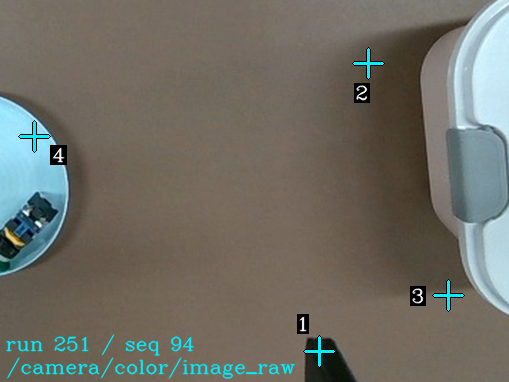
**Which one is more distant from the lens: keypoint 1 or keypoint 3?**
keypoint 3

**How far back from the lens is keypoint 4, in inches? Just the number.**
20.1

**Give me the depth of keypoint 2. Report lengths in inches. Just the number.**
20.5

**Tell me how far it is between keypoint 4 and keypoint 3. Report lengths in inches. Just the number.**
17.0

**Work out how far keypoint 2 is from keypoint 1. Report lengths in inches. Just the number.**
16.4

